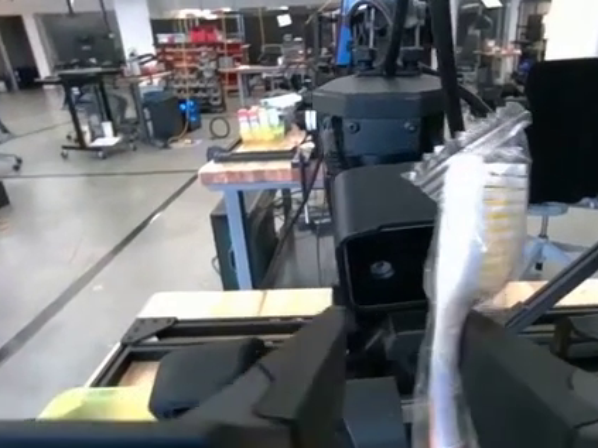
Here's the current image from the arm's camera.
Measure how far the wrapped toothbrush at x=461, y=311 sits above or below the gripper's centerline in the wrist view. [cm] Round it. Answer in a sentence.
On the wrist cam picture, the wrapped toothbrush at x=461, y=311 is away from where the fingers aim, vertically, by 1 cm up.
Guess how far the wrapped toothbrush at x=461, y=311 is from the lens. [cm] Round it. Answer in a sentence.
The z-distance from the camera to the wrapped toothbrush at x=461, y=311 is 10 cm.
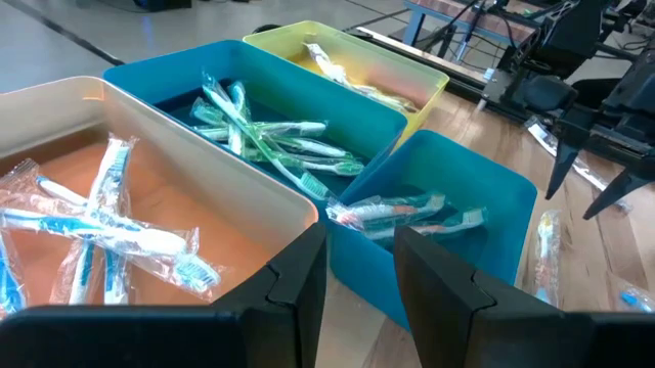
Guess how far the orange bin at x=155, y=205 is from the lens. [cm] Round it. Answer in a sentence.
The z-distance from the camera to the orange bin at x=155, y=205 is 28 cm.
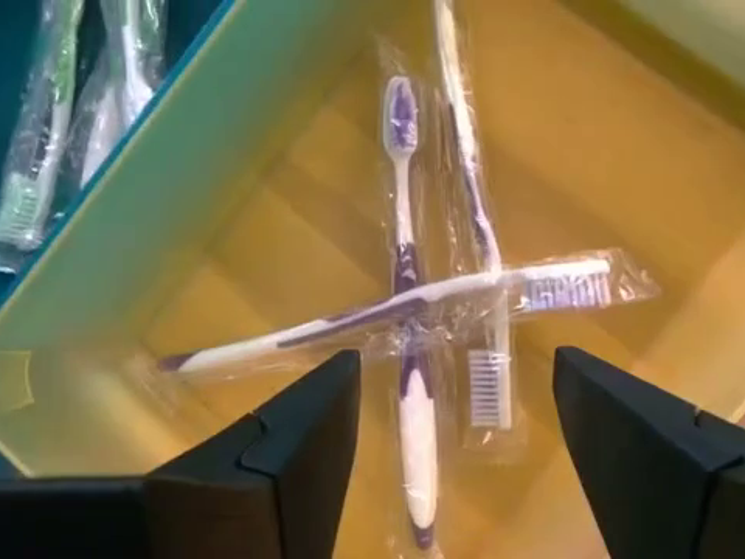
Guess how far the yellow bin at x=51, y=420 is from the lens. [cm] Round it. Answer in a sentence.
The z-distance from the camera to the yellow bin at x=51, y=420 is 17 cm.
